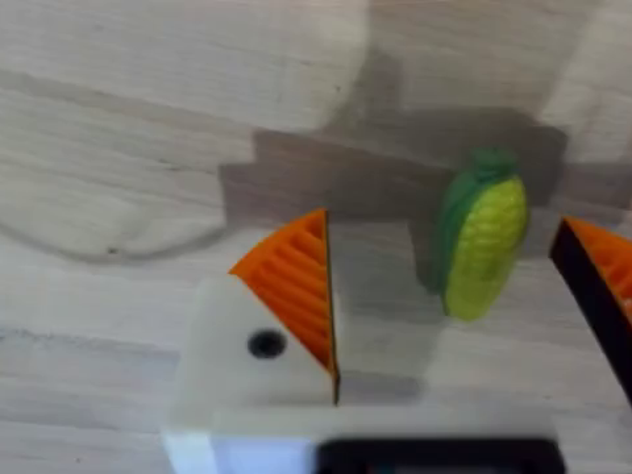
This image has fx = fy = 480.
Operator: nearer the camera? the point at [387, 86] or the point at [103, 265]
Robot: That's the point at [387, 86].
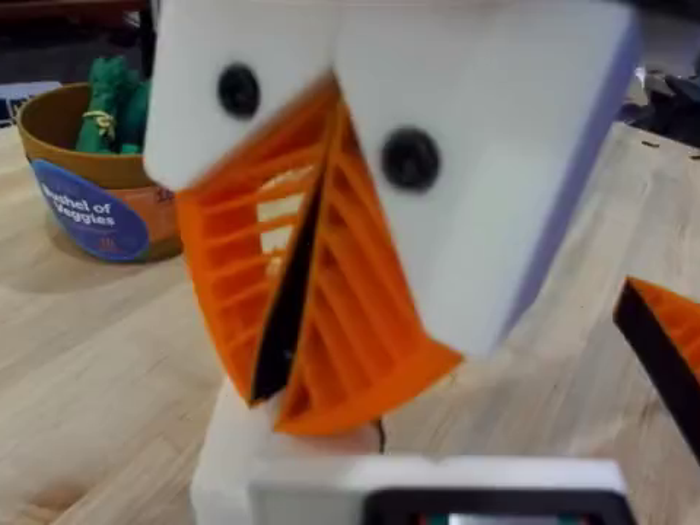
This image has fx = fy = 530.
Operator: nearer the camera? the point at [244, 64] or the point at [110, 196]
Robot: That's the point at [244, 64].
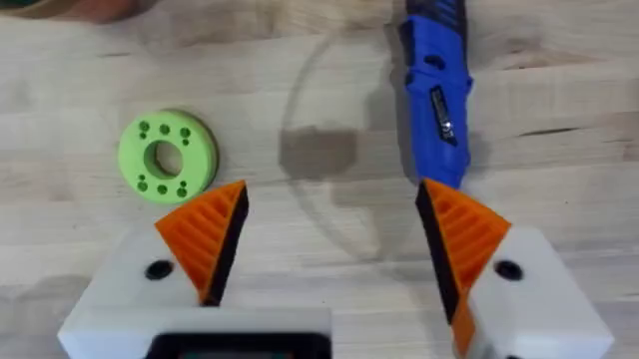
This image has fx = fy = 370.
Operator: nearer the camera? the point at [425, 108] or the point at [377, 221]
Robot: That's the point at [425, 108].
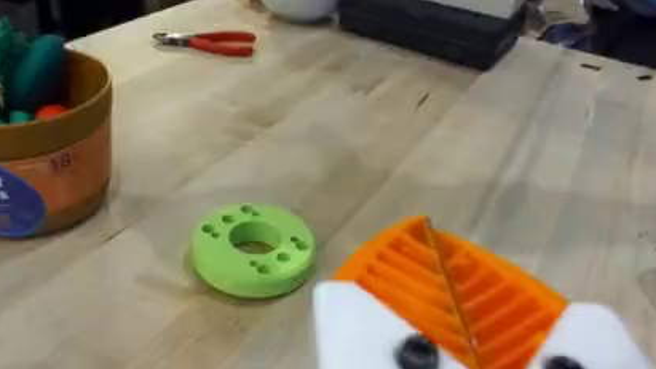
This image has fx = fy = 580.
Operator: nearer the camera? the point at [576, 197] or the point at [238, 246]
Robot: That's the point at [238, 246].
